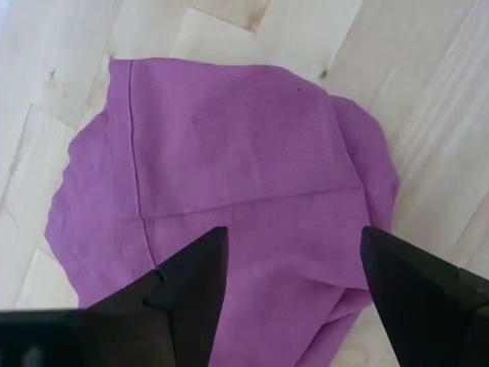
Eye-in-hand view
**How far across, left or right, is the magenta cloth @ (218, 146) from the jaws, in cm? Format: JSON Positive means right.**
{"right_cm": -3.4}

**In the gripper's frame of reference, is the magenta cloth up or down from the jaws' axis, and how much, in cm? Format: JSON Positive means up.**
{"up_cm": 2.0}

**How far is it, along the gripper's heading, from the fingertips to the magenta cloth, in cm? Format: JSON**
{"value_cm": 5.6}

